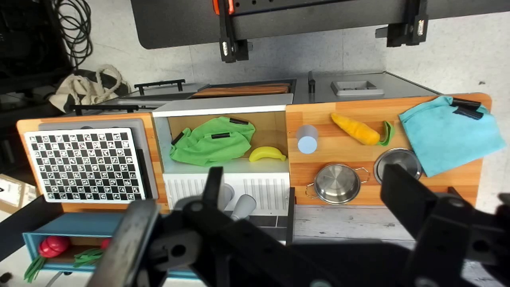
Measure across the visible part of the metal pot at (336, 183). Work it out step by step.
Actual span ≈ 9.5 cm
Edge pixels: (334, 204), (340, 164)
Span in pixels = sqrt((340 - 334)^2 + (204 - 164)^2) = 40 px
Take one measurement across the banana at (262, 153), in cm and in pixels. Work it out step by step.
Actual span ≈ 8.7 cm
Edge pixels: (250, 154), (282, 153)
Span in pixels = sqrt((282 - 250)^2 + (154 - 153)^2) = 32 px
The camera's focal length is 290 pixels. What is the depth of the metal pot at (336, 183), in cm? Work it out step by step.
Distance = focal length * actual span / span in pixels = 290 * 9.5 / 40 = 68.9 cm
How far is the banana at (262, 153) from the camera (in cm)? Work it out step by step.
Distance = focal length * actual span / span in pixels = 290 * 8.7 / 32 = 78.8 cm
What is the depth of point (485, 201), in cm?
114.0
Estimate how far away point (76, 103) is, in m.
1.267
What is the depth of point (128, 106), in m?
0.887
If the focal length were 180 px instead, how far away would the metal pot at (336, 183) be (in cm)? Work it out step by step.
Distance = focal length * actual span / span in pixels = 180 * 9.5 / 40 = 42.8 cm
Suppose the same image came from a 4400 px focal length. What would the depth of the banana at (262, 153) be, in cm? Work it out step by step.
Distance = focal length * actual span / span in pixels = 4400 * 8.7 / 32 = 1196.2 cm
